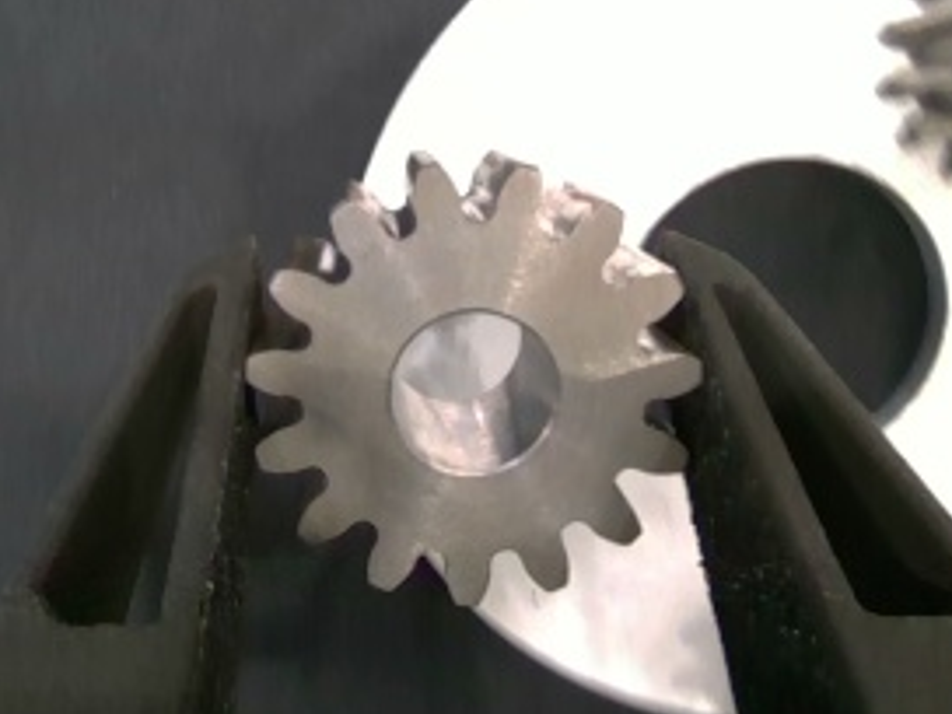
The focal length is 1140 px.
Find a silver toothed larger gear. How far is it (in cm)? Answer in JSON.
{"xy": [509, 442], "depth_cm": 10.7}
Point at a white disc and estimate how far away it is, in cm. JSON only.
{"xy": [663, 57], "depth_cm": 16.8}
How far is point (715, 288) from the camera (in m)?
0.108
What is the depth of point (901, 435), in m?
0.175
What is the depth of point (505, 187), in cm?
9.9
